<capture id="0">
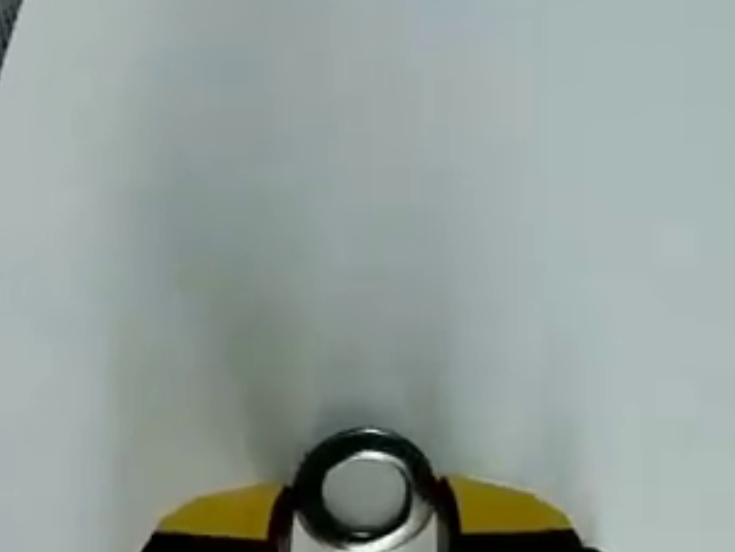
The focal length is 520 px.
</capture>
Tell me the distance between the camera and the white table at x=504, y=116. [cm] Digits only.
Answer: 13.9
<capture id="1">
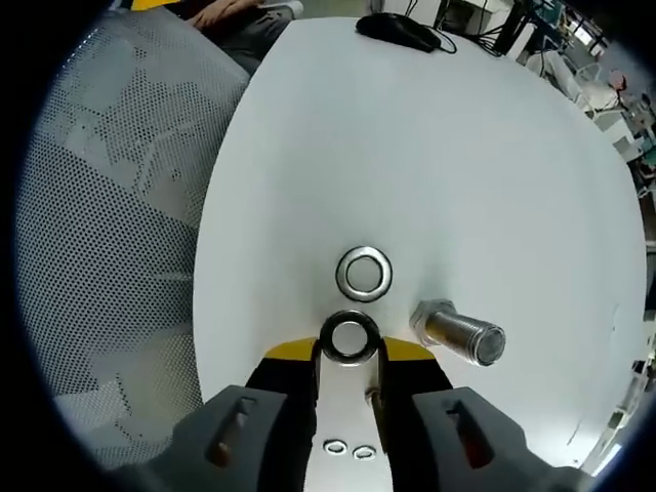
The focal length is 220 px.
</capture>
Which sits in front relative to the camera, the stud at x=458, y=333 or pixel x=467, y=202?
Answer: stud at x=458, y=333
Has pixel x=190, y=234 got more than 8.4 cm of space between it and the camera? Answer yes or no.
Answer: yes
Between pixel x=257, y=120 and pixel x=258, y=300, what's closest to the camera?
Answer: pixel x=258, y=300
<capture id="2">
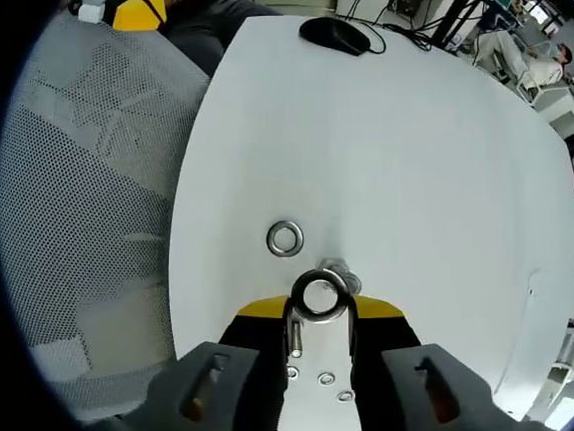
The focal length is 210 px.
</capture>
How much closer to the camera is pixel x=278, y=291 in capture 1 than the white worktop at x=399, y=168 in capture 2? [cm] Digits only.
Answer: 7.4
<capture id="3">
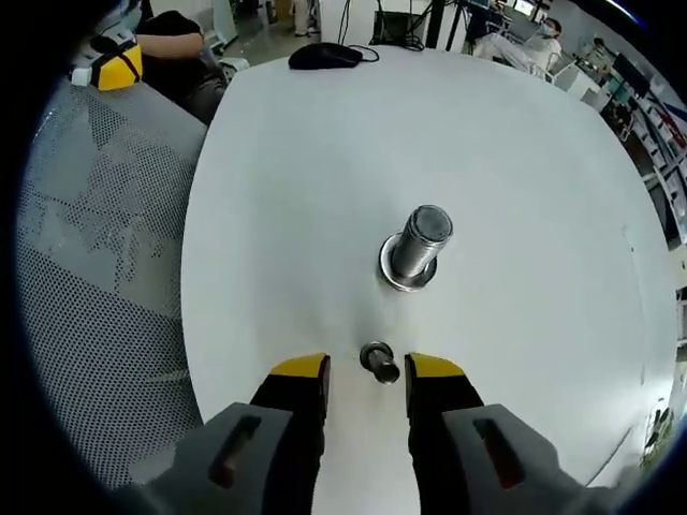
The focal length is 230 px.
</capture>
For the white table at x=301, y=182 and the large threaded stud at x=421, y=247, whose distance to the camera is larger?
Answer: white table
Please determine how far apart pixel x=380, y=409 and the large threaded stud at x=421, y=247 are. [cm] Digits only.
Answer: 10.7
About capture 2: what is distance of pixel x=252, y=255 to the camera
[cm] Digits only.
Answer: 20.9
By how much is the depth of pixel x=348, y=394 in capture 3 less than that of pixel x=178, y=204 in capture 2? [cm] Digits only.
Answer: 9.3
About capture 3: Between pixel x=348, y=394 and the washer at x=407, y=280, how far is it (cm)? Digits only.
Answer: 8.2
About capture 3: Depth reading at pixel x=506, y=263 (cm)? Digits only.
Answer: 15.3
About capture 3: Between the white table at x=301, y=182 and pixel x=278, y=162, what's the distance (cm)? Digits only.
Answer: 3.7
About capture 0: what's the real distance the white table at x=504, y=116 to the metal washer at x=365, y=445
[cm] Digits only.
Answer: 9.8
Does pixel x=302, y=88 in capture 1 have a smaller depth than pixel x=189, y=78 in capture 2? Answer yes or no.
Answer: yes
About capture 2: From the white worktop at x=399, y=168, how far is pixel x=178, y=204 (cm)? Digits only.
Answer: 25.8
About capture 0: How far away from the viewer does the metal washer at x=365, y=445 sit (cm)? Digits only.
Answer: 12.5
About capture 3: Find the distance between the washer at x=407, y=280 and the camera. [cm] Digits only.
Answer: 13.4
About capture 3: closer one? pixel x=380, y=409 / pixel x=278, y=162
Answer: pixel x=380, y=409
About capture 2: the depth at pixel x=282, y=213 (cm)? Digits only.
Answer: 21.3
